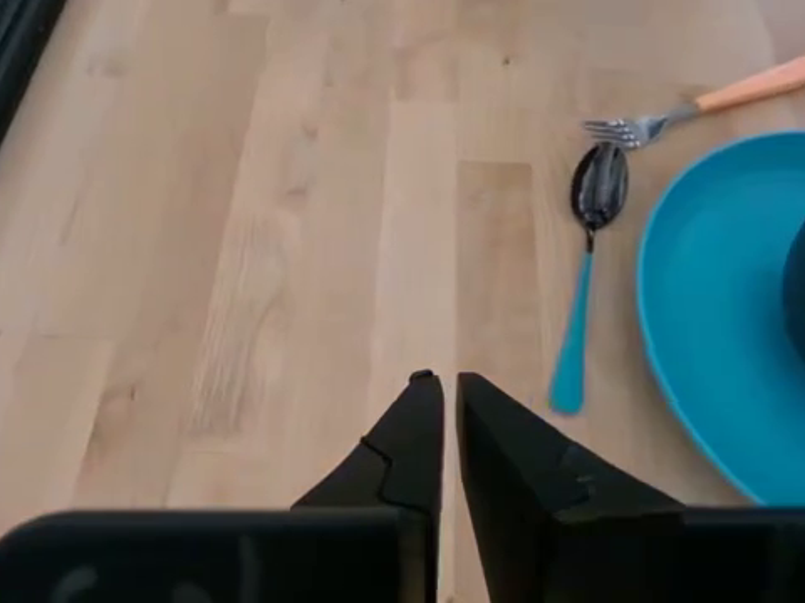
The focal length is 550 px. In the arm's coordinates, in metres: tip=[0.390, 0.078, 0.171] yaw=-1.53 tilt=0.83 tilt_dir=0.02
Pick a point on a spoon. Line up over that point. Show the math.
Spoon: pixel (601, 178)
Going straight down, the gripper lands at: (418, 511)
Gap right in the picture: about 0.113 m
Gap up in the picture: about 0.187 m
Picture right, in the arm's axes = (cos(yaw), sin(yaw)) = (cos(-1.53), sin(-1.53)) = (0.041, -0.999)
Picture up, in the arm's axes = (-sin(yaw), cos(yaw)) = (0.999, 0.041)
Move = gap right * picture right + gap up * picture up = 0.113 * (0.041, -0.999) + 0.187 * (0.999, 0.041) = (0.191, -0.105) m
New position = tip + move = (0.390, 0.078) + (0.191, -0.105) = (0.581, -0.027) m
Distance to move = sqrt(0.191^2 + (-0.105)^2) = 0.218 m
Lined up already (within 0.02 m)? 0.218 >= 0.02, so no
